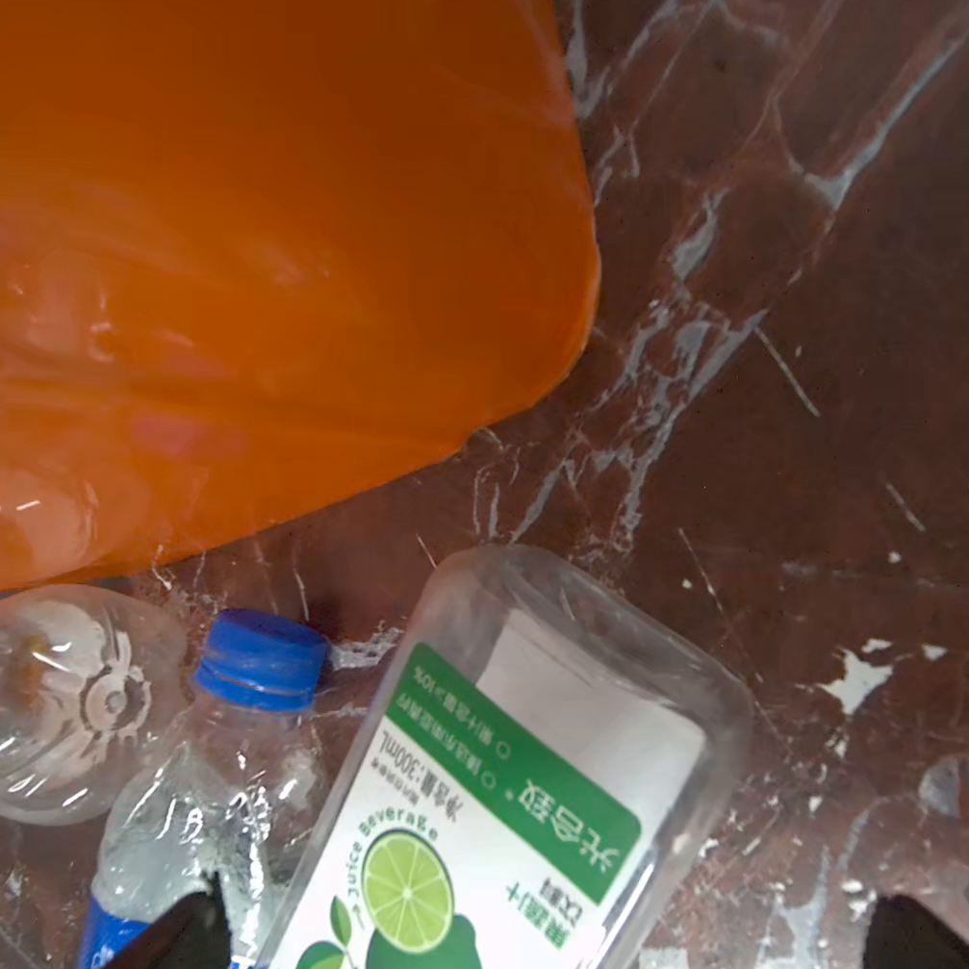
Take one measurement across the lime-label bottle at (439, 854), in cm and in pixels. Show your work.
Physical size ≈ 6.8 cm
Opposite edges: (327, 802), (637, 946)
Size in pixels = √((637 − 327)² + (946 − 802)²) = 342 px
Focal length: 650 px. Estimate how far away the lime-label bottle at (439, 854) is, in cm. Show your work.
Depth = focal length × physical size / size in pixels = 650 × 6.8 / 342 = 12.9 cm
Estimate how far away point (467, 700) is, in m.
0.12
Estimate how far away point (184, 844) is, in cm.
16.4
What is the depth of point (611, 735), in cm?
10.7
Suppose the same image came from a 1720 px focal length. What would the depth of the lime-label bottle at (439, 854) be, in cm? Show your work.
Depth = focal length × physical size / size in pixels = 1720 × 6.8 / 342 = 34.2 cm
